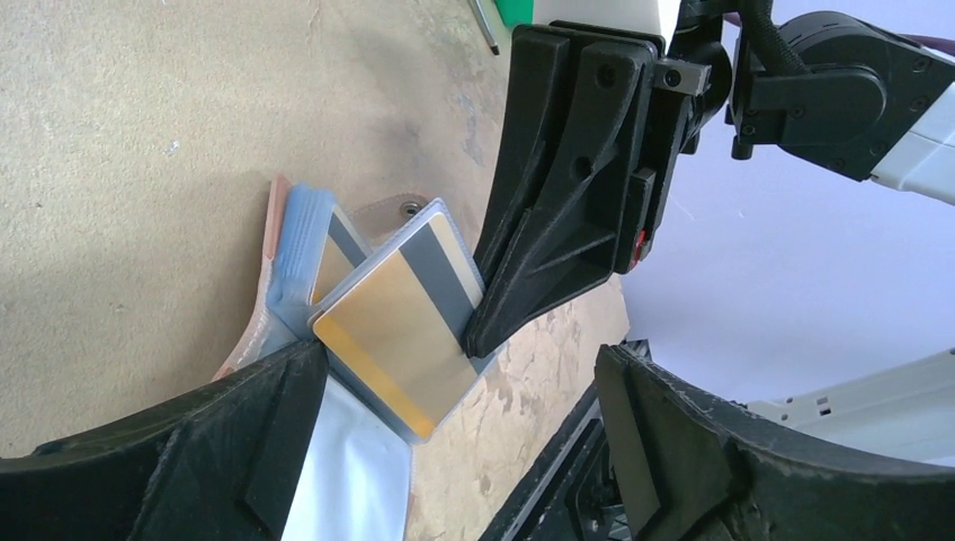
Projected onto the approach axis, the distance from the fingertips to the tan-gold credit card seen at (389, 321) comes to 1.3 centimeters.
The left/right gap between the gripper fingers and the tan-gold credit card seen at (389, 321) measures 2.3 centimeters left.
